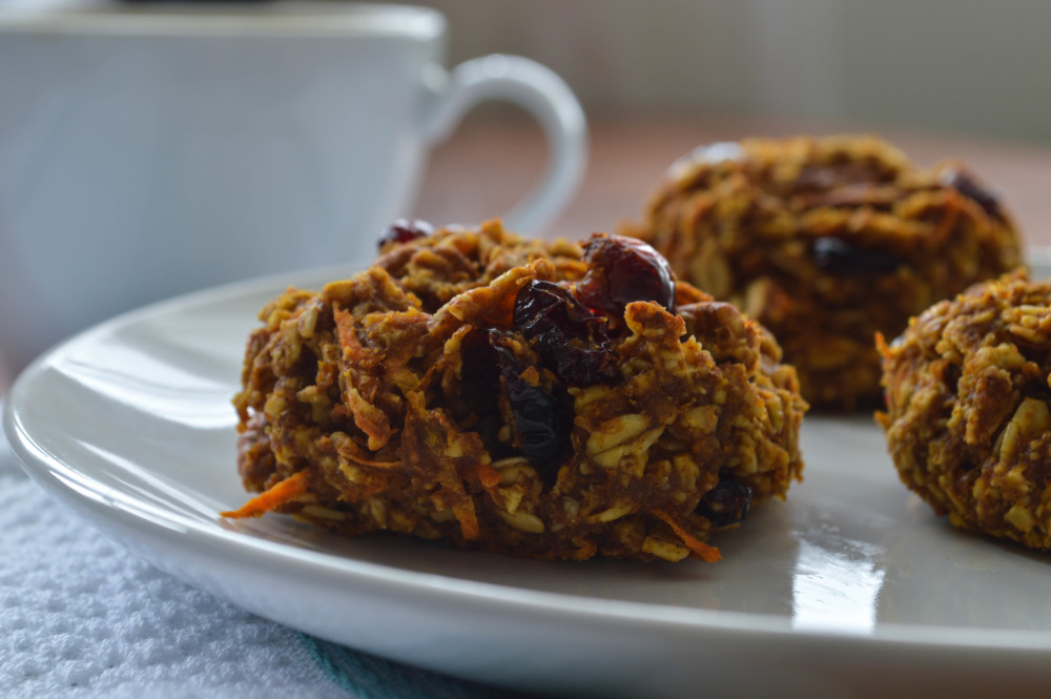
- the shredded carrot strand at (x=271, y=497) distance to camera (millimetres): 199
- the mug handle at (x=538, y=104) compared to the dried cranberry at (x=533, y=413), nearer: dried cranberry
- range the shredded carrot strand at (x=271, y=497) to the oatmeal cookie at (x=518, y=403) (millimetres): 29
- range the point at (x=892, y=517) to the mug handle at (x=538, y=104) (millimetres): 181
